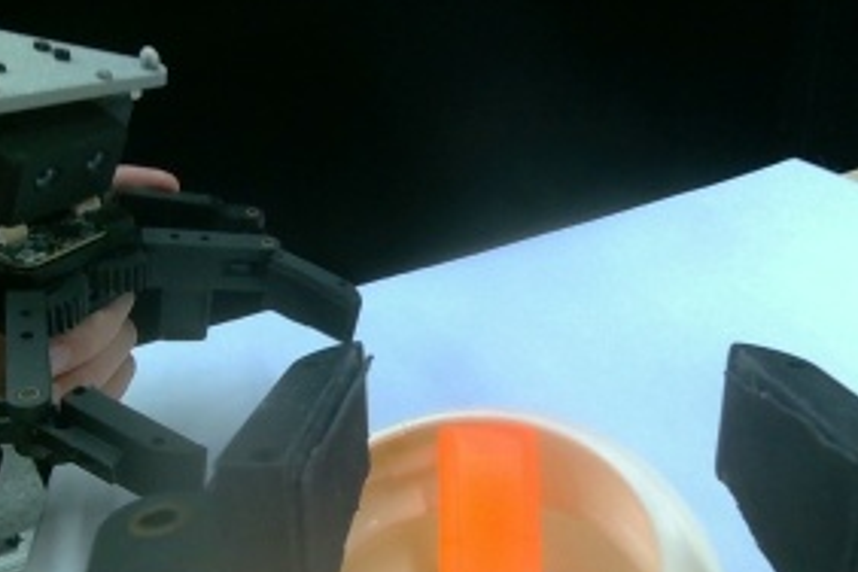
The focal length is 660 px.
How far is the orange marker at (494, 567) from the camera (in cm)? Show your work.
Actual size ≈ 2.3 cm
Opposite edges: (439, 567), (543, 567)
Size in pixels = 543 − 439 = 104 px
Depth = focal length × actual size / size in pixels = 660 × 2.3 / 104 = 14.6 cm
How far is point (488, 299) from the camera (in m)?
0.39
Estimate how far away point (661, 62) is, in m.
0.83
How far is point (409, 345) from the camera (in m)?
0.36
